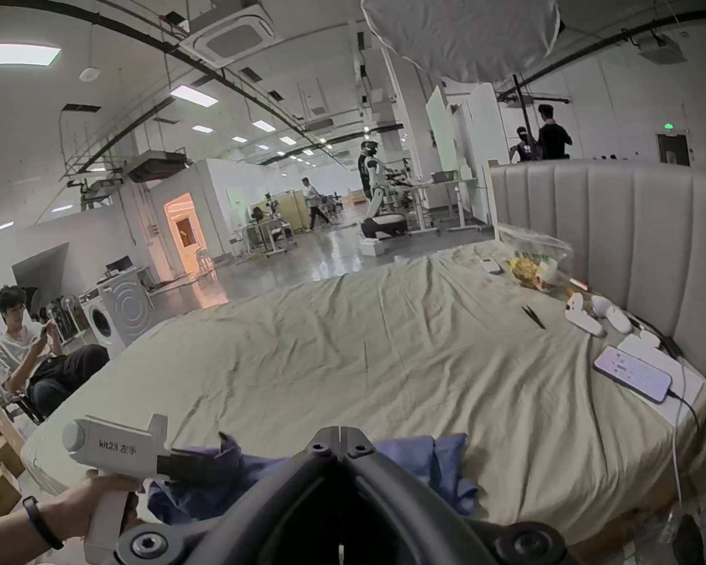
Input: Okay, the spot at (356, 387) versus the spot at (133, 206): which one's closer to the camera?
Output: spot at (356, 387)
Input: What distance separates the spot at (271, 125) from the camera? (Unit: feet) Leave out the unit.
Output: 22.2
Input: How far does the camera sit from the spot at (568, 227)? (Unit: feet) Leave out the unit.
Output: 2.2
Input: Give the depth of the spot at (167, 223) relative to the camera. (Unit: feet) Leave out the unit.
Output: 21.4
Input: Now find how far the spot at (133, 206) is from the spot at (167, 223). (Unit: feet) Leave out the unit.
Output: 3.8
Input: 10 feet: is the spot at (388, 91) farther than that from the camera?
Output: Yes
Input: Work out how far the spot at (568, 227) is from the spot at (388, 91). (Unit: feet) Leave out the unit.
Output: 24.4
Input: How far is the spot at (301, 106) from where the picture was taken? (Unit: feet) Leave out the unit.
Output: 22.3
